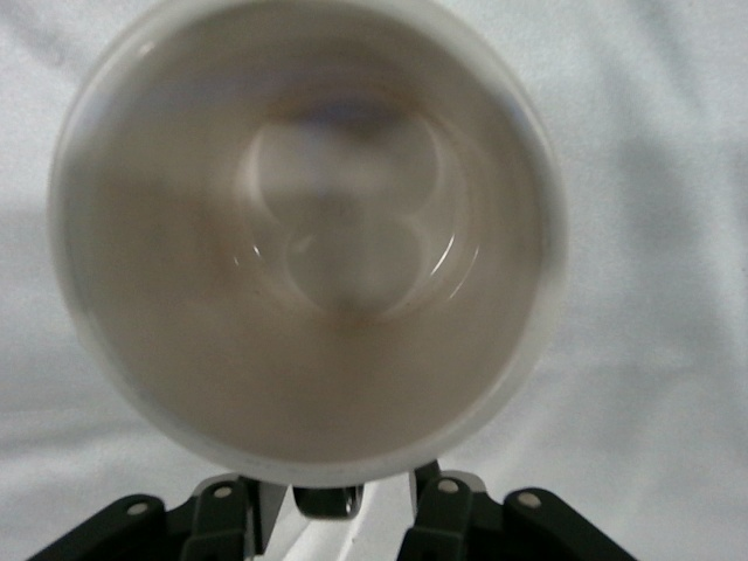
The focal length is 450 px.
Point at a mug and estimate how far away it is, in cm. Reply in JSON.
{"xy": [317, 234], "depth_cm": 16.1}
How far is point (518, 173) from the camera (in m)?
0.15
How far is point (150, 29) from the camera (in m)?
0.15
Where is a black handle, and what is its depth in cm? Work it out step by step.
Pixel: (325, 504)
Edges: (296, 505), (360, 502)
Size in pixels = sqrt((360 - 296)**2 + (505 - 502)**2) = 64 px
True size ~ 1.9 cm
Distance = focal length * true size / size in pixels = 450 * 1.9 / 64 = 13.4 cm
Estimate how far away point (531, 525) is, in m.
0.10
